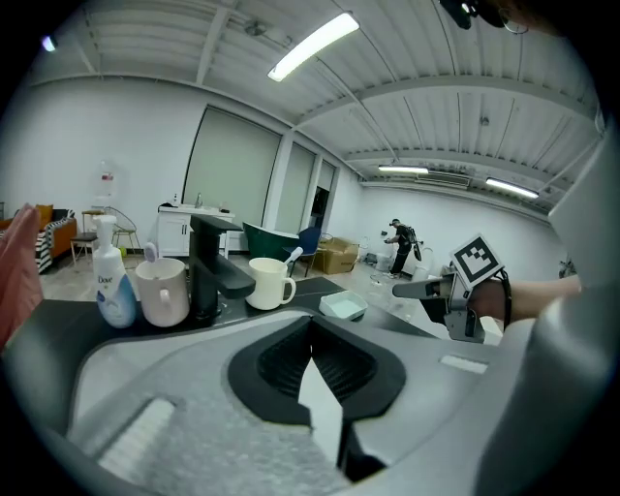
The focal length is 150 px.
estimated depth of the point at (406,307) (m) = 1.94
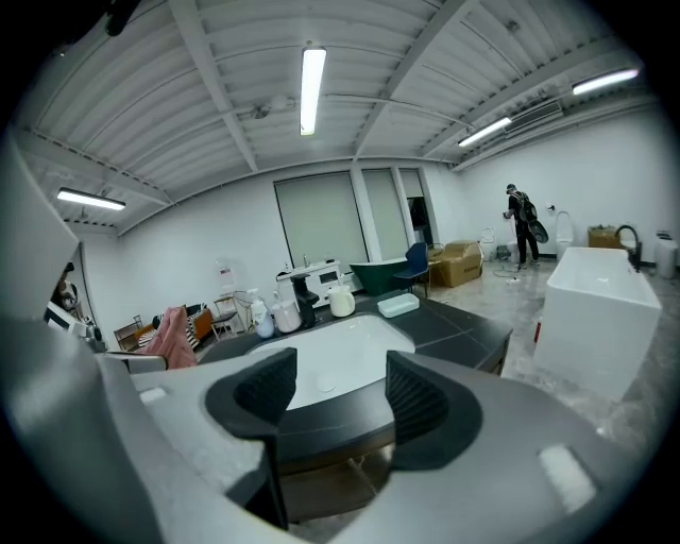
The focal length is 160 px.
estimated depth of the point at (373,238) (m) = 3.21
